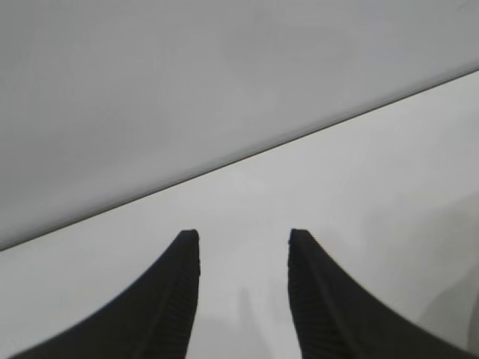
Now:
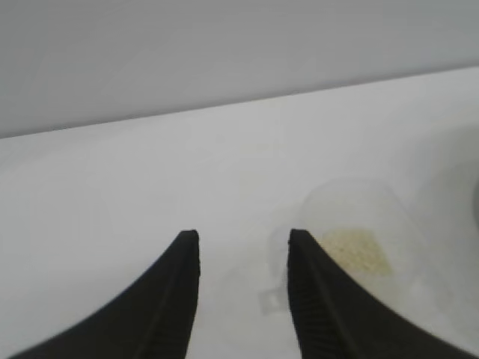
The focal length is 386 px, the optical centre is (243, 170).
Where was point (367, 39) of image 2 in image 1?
[275, 97]
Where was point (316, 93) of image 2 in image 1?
[214, 172]
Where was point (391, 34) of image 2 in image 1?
[308, 84]
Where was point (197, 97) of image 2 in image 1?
[36, 214]
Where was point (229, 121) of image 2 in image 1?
[92, 254]
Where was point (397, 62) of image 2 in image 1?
[319, 108]
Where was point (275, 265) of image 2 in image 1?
out of view
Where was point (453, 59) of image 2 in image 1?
[389, 87]
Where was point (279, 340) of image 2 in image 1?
out of view
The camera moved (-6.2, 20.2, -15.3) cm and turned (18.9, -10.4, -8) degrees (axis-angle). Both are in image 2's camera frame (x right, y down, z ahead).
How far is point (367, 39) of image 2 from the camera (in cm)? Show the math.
Match in image 1: (275, 97)
Lens distortion: small
Without the rotation = (275, 97) rotated by (-18.9, 10.4, 8) degrees = (349, 236)
Disparity in y = 236 - 39 = 197 px
Pixels from centre = 236 - 170 = 66 px
Depth = (focal length * move down - pixels from centre * move ahead) / disparity = (386 * 20.2 - 66 * (-15.3)) / 197 = (7797.2 - (-1009.8)) / 197 = 8807 / 197 = 44.7 cm
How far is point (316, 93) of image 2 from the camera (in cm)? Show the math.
Match in image 1: (214, 172)
Lens distortion: small
Without the rotation = (214, 172) rotated by (-18.9, 10.4, 8) degrees = (276, 305)
Disparity in y = 305 - 93 = 212 px
Pixels from centre = 305 - 170 = 135 px
Depth = (focal length * move down - pixels from centre * move ahead) / disparity = (386 * 20.2 - 135 * (-15.3)) / 212 = (7797.2 - (-2065.5)) / 212 = 9862.7 / 212 = 46.5 cm
